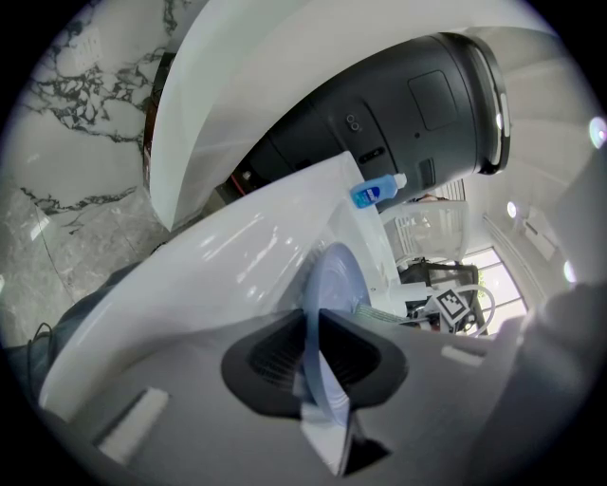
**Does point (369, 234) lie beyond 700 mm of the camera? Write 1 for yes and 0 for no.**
0

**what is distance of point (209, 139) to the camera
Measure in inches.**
9.0 in

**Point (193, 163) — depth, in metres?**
0.263 m

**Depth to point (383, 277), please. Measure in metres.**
0.377 m

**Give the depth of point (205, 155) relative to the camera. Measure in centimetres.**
27.1 cm

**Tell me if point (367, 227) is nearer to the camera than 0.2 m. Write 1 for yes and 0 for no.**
0

